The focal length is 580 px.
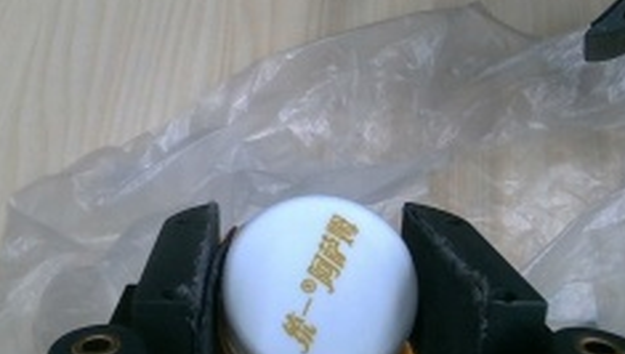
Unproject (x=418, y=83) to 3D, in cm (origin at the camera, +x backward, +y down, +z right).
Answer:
(-29.1, -4.5, 5.1)

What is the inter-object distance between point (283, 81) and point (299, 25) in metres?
0.069

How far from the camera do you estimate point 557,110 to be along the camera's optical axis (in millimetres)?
276

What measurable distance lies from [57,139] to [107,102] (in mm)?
32

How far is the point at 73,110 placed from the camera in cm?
28.8

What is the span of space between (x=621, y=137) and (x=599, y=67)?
0.046 meters

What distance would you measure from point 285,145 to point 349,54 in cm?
5.1

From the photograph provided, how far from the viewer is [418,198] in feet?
0.911

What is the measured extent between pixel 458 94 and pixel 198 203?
0.138m

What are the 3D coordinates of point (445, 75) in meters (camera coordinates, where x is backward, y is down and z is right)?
(-0.292, -0.049, 0.064)

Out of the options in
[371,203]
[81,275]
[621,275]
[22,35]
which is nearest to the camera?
[81,275]

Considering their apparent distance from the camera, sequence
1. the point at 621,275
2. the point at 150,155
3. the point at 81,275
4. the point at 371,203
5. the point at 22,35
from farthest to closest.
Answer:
the point at 22,35, the point at 371,203, the point at 150,155, the point at 621,275, the point at 81,275

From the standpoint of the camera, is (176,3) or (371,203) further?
(176,3)

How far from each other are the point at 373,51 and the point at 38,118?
170mm

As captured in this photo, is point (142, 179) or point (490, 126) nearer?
point (142, 179)

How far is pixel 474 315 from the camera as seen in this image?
75 mm

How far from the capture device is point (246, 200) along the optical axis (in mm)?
261

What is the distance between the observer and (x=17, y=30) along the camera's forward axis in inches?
12.14

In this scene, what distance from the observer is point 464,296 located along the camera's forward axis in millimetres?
78

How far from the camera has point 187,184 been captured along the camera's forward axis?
25.1 centimetres

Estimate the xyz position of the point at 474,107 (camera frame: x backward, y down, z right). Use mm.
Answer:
(-291, -33, 78)

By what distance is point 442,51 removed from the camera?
0.943 ft
